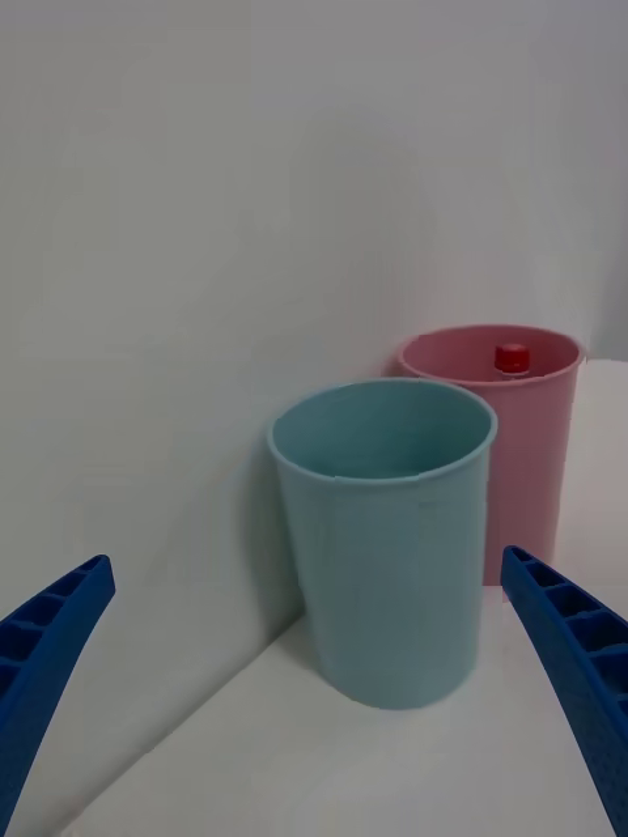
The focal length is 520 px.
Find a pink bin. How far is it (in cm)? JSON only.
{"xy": [543, 432], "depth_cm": 44.2}
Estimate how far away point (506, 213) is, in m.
0.624
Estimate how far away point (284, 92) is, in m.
0.365
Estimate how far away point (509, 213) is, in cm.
62.7
